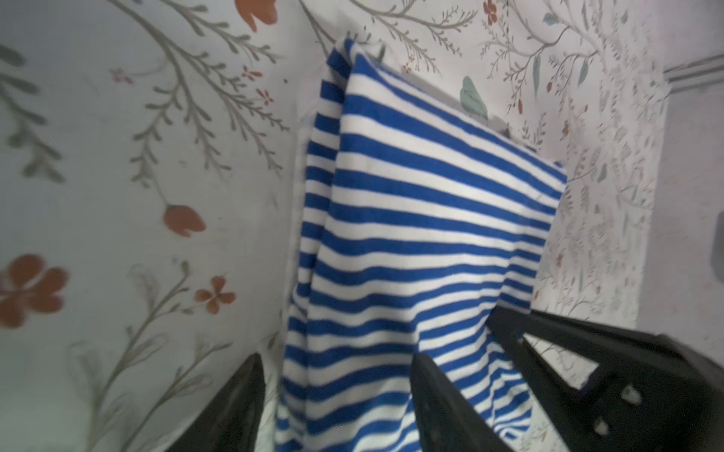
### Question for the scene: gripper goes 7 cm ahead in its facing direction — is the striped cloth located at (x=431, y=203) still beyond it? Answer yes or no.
No

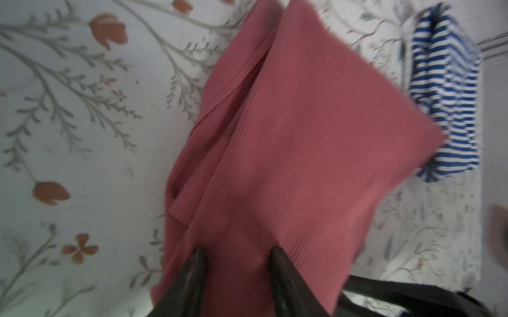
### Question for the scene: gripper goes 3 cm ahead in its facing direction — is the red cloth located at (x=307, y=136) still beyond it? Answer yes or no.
Yes

